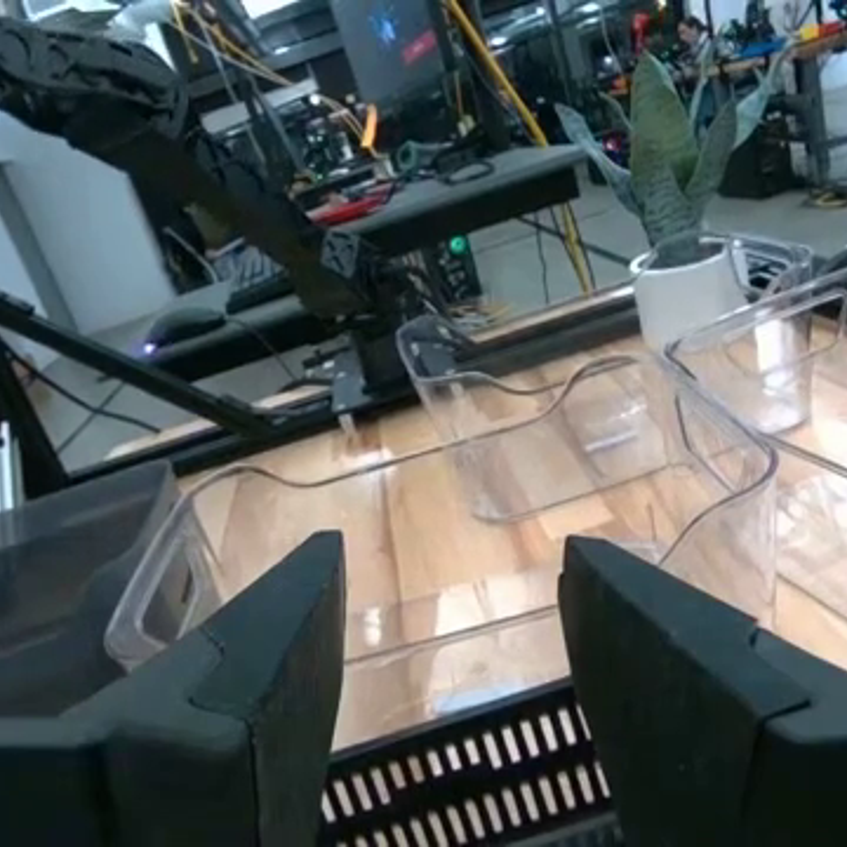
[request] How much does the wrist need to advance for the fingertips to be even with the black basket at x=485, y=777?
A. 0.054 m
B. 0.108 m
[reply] B
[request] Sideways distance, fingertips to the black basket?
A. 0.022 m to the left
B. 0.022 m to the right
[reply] B
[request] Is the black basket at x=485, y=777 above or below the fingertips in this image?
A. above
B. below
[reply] B
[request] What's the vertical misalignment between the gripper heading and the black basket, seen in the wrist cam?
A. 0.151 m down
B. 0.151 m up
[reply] A
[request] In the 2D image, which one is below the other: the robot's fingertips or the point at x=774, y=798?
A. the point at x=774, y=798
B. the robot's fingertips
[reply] A
